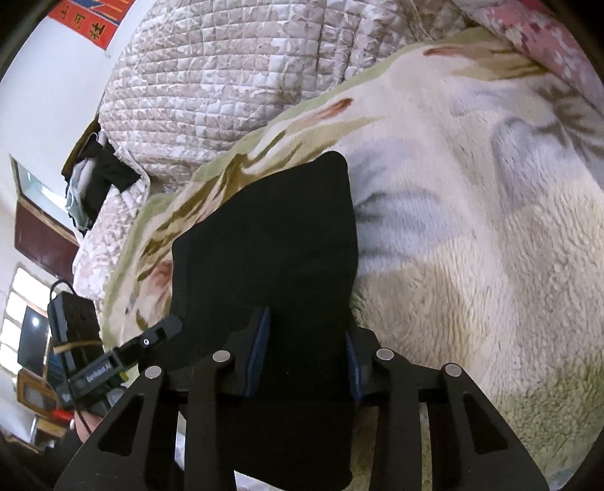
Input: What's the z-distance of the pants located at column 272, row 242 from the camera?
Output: I'd say 14.1 centimeters.
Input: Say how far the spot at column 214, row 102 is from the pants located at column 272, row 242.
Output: Looks like 42.6 centimeters.
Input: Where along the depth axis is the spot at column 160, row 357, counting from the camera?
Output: It's 15.7 centimeters away.
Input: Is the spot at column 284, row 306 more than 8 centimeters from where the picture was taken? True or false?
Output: true
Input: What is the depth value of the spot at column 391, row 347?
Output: 9.4 centimeters from the camera.
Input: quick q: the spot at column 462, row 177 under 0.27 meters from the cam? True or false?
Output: true
